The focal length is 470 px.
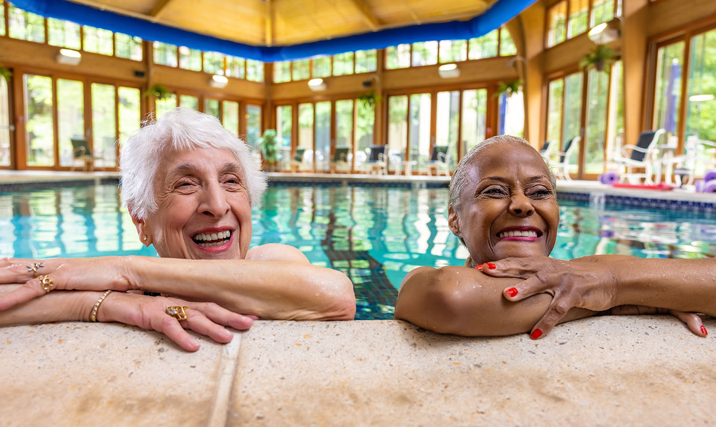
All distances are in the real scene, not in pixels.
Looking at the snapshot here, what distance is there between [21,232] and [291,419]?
450 cm

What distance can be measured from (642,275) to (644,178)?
10.5 m

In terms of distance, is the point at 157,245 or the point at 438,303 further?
the point at 157,245

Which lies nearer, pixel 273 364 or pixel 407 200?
pixel 273 364

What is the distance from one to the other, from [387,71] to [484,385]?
1668 centimetres

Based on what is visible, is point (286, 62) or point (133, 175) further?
point (286, 62)

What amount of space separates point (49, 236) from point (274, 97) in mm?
15631

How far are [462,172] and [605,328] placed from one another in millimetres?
610

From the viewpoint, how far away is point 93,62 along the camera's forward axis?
14484mm

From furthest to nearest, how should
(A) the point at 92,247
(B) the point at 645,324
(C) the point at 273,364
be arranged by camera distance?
(A) the point at 92,247 → (B) the point at 645,324 → (C) the point at 273,364

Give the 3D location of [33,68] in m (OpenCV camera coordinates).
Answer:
(-9.22, -4.11, 13.42)

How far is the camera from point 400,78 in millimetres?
16453

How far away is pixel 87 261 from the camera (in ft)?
3.93

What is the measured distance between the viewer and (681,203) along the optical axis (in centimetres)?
670

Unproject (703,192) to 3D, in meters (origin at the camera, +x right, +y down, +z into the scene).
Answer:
(5.25, -0.31, 7.19)

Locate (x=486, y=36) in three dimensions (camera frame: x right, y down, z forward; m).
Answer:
(4.06, -5.61, 14.97)

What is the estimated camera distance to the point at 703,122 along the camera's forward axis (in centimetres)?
891

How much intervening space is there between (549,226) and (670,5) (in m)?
10.4

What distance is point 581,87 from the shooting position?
12016mm

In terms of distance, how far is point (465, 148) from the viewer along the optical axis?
14.5 m

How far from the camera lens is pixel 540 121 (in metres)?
13.6

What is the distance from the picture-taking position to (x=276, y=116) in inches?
755

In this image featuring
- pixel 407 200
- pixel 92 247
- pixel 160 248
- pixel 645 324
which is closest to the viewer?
pixel 645 324
